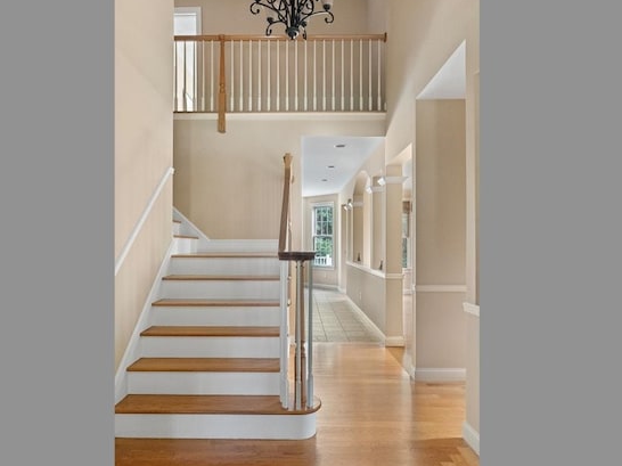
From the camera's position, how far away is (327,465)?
2363mm

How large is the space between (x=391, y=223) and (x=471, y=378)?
2.95 m

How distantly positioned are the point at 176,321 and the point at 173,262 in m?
0.81

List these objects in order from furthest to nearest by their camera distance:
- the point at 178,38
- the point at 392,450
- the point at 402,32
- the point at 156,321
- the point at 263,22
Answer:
1. the point at 263,22
2. the point at 178,38
3. the point at 402,32
4. the point at 156,321
5. the point at 392,450

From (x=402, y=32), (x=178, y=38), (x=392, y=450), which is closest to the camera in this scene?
(x=392, y=450)

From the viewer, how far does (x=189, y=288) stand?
3.80 m

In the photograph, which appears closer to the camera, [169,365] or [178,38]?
[169,365]

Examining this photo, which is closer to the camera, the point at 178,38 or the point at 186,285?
the point at 186,285

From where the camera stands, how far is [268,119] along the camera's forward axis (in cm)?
564

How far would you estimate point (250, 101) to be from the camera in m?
5.66

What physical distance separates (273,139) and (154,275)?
2673 mm

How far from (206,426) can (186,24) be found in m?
6.56

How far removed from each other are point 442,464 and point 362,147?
4.48 metres

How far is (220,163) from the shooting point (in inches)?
223

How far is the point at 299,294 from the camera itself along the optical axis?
2.75 metres

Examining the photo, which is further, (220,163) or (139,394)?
(220,163)

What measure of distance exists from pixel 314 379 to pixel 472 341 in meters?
1.58

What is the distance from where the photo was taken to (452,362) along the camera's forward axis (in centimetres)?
394

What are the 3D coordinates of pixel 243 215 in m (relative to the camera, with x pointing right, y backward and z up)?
(-0.87, -5.66, 0.22)

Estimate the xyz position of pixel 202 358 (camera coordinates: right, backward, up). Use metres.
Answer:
(-0.79, -3.16, -0.91)

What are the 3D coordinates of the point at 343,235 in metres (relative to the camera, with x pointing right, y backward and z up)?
(0.82, -11.17, -0.06)

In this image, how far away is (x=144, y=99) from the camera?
3.44m

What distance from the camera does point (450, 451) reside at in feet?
8.49
